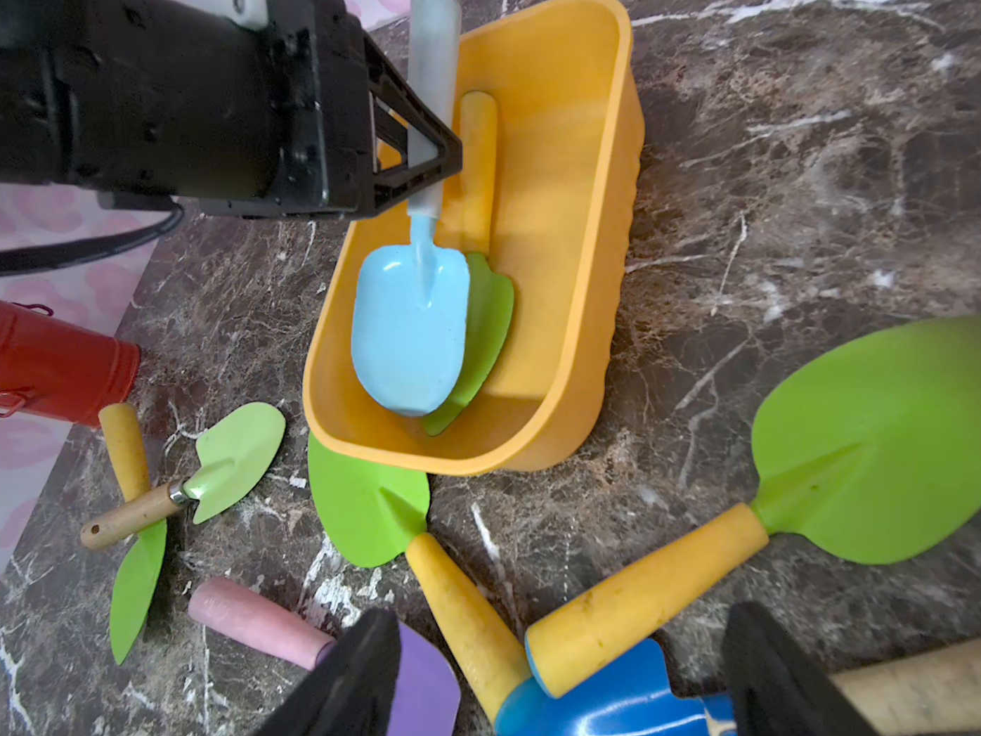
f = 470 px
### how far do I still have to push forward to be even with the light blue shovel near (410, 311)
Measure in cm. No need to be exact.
18 cm

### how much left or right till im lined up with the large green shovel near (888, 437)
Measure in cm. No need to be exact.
13 cm right

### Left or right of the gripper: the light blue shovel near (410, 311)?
Left

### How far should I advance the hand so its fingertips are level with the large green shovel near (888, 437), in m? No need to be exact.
0.09 m

